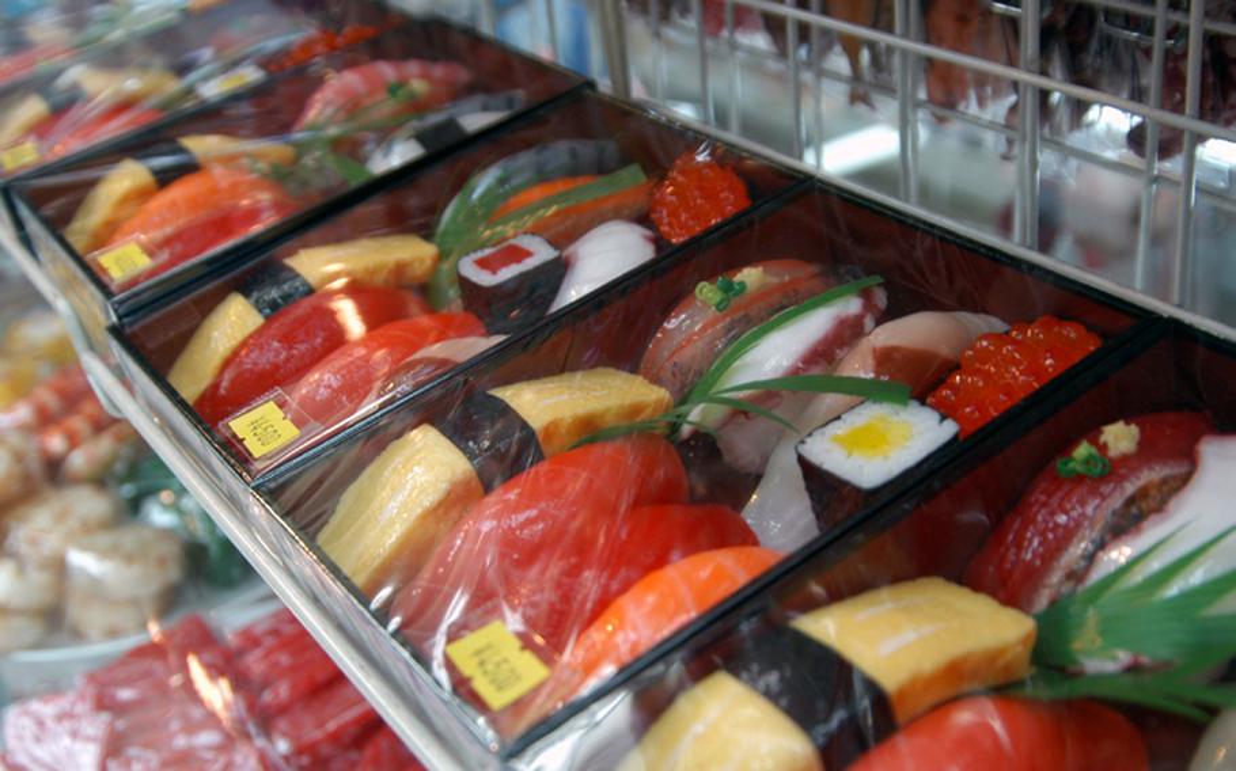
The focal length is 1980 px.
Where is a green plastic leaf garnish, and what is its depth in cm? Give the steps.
Location: (489, 234)
Edges: (438, 250), (633, 163)
Size in the image = √((633 - 438)² + (250 - 163)²) = 214 px
Physical size ≈ 5.9 cm
Depth = focal length · physical size / size in the image = 1980 · 5.9 / 214 = 54.6 cm
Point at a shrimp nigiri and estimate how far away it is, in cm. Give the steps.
Location: (380, 87)
Edges: (296, 118), (470, 72)
Size in the image = √((470 - 296)² + (118 - 72)²) = 180 px
Physical size ≈ 5.8 cm
Depth = focal length · physical size / size in the image = 1980 · 5.8 / 180 = 63.8 cm
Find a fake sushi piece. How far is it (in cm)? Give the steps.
Location: (562, 546)
Edges: (394, 622), (685, 489)
Size in the image = √((685 - 394)² + (622 - 489)²) = 320 px
Physical size ≈ 6.7 cm
Depth = focal length · physical size / size in the image = 1980 · 6.7 / 320 = 41.5 cm
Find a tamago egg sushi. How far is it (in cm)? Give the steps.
Location: (867, 451)
Edges: (806, 482), (940, 414)
Size in the image = √((940 - 806)² + (482 - 414)²) = 150 px
Physical size ≈ 3.1 cm
Depth = focal length · physical size / size in the image = 1980 · 3.1 / 150 = 40.9 cm
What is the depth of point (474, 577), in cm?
41.1
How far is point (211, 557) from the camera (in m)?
0.659
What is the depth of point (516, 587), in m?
0.408
